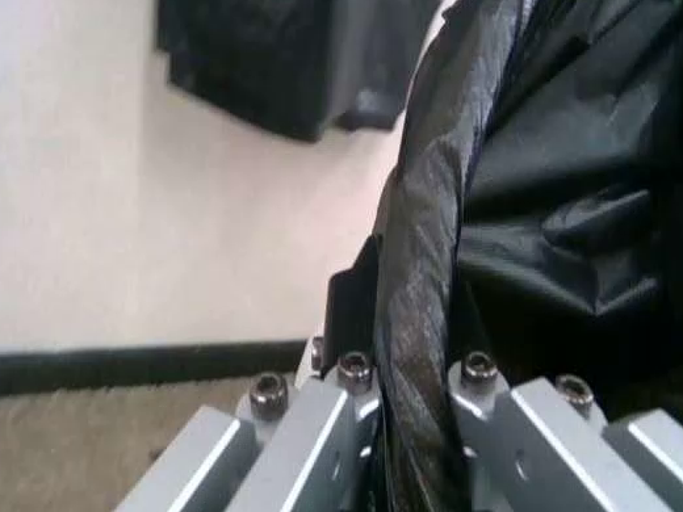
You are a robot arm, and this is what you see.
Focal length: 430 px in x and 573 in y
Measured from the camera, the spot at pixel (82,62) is 35.9 centimetres away.
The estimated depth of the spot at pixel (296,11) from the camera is 29.0 centimetres.
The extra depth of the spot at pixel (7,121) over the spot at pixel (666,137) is 22.0 centimetres.
